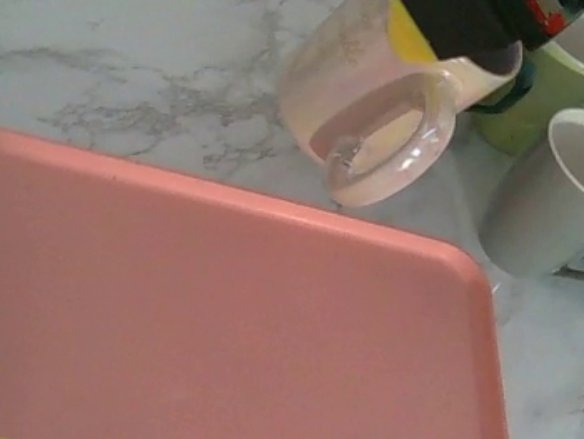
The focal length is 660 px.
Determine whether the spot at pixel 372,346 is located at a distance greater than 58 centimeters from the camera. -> no
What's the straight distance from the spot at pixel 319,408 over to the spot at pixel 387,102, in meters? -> 0.166 meters
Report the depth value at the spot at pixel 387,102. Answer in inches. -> 13.0 inches
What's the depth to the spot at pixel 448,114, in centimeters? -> 30.9 centimeters
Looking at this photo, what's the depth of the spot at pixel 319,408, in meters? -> 0.352 meters
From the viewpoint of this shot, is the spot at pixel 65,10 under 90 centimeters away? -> yes
